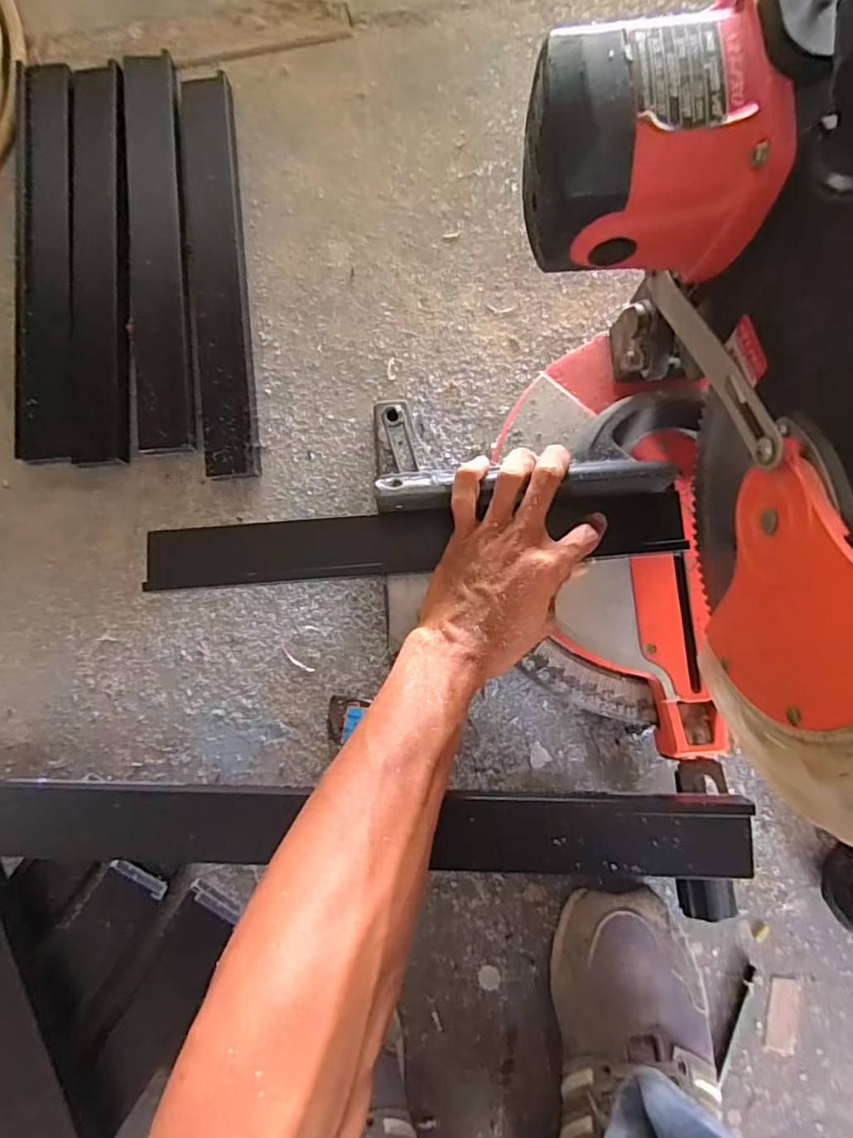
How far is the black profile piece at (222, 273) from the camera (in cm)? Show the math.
Opposite edges: (199, 78), (233, 478)
Physical size ~ 36.8 cm
Apparent size = sqrt((233 - 199)**2 + (478 - 78)**2) = 401 px
Focal length ~ 590 px
Depth = focal length * physical size / apparent size = 590 * 36.8 / 401 = 54.1 cm
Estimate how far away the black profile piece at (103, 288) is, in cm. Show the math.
Opposite edges: (100, 67), (98, 464)
Physical size ~ 36.7 cm
Apparent size = sqrt((100 - 98)**2 + (464 - 67)**2) = 397 px
Depth = focal length * physical size / apparent size = 590 * 36.7 / 397 = 54.5 cm
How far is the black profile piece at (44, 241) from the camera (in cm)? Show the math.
Opposite edges: (44, 65), (42, 463)
Physical size ~ 37.2 cm
Apparent size = sqrt((44 - 42)**2 + (463 - 65)**2) = 398 px
Depth = focal length * physical size / apparent size = 590 * 37.2 / 398 = 55.1 cm
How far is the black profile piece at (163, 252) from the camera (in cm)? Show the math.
Opposite edges: (143, 57), (166, 453)
Physical size ~ 36.5 cm
Apparent size = sqrt((166 - 143)**2 + (453 - 57)**2) = 397 px
Depth = focal length * physical size / apparent size = 590 * 36.5 / 397 = 54.2 cm
